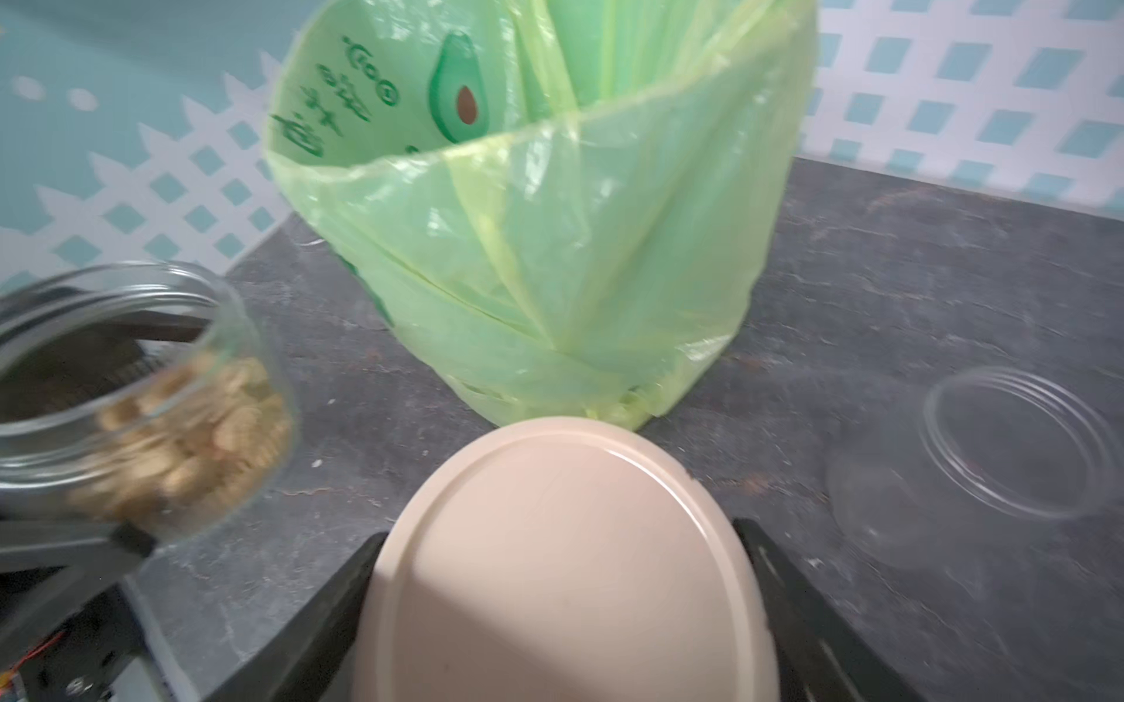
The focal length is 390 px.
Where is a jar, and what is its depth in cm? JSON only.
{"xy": [962, 471], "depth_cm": 17.3}
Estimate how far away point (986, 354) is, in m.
0.32
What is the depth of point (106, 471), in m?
0.12
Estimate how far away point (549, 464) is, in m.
0.10
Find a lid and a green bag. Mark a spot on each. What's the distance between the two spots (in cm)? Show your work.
Lid: at (564, 578), depth ≈ 8.3 cm
Green bag: at (533, 159), depth ≈ 11.8 cm
Difference across the image ≈ 9.8 cm
Depth difference = 11.8 - 8.3 = 3.5 cm
Total distance = sqrt(difference across the image^2 + depth difference^2) = sqrt(9.8^2 + 3.5^2) = 10.4 cm
